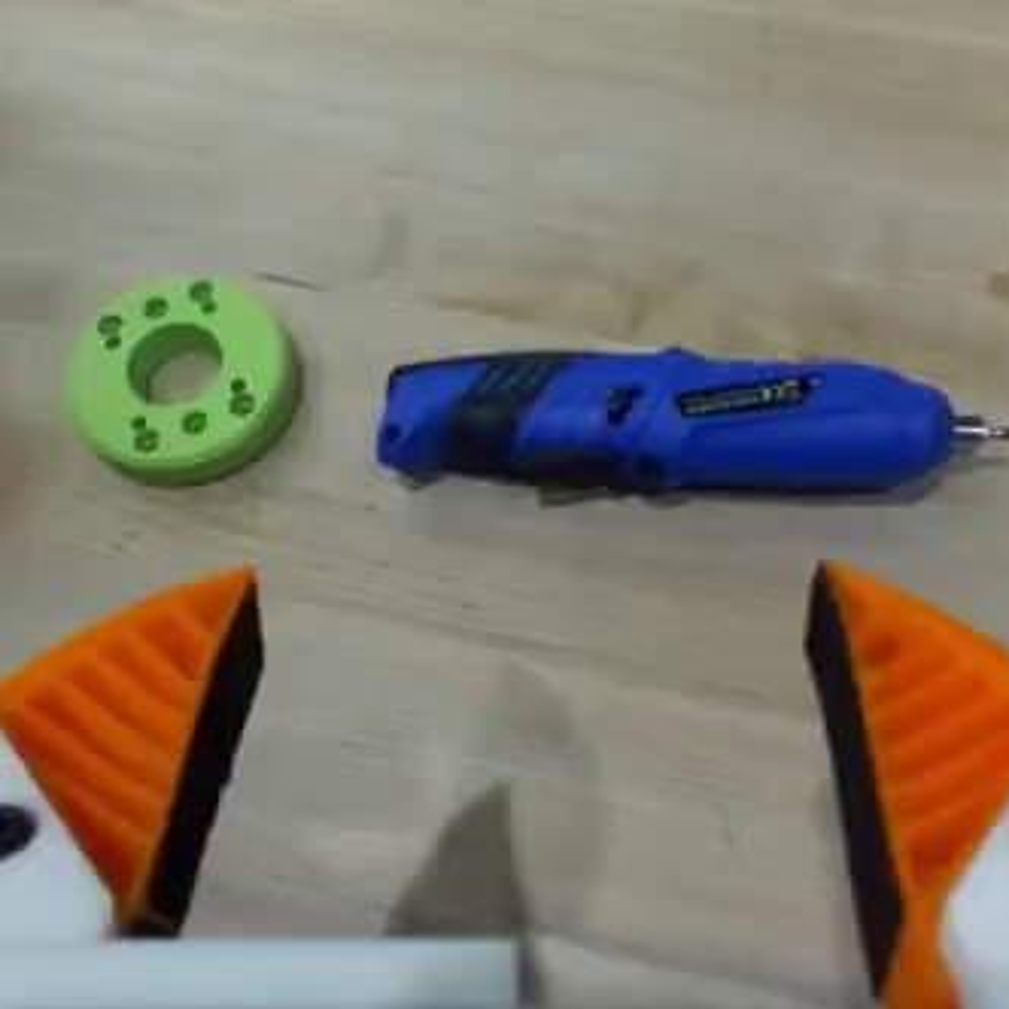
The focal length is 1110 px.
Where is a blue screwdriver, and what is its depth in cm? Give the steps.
Pixel: (670, 420)
Opposite edges: (378, 422), (995, 422)
Size in pixels = 995 - 378 = 617 px
True size ≈ 22.7 cm
Distance from the camera = focal length * true size / size in pixels = 1110 * 22.7 / 617 = 40.8 cm
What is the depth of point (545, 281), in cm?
46.3
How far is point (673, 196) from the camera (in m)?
0.475
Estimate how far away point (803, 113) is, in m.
0.487
